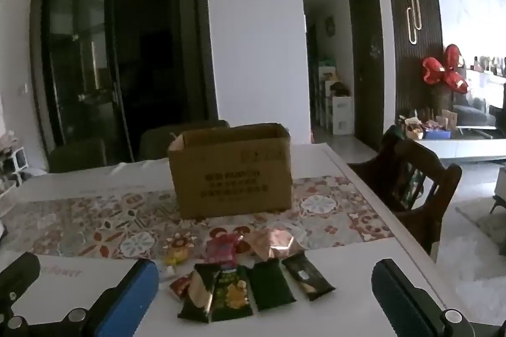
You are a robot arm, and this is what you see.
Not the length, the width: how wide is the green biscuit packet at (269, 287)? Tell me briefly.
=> roughly 4.7 centimetres
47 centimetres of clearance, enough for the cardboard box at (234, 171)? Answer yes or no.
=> Yes
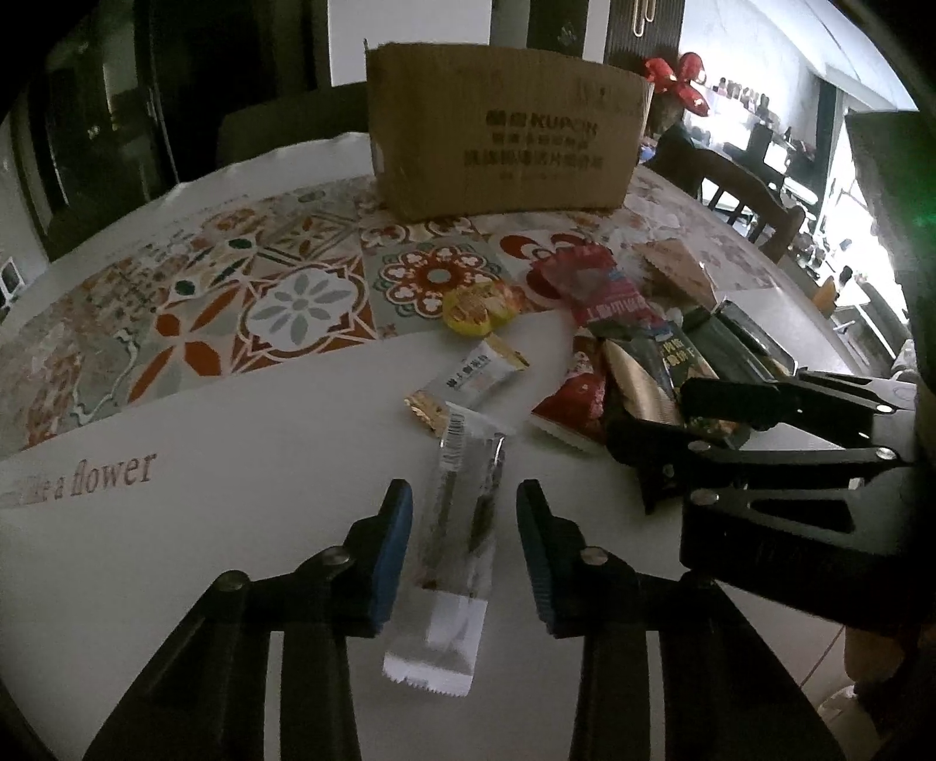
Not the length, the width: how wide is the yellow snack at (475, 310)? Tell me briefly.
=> roughly 4.1 centimetres
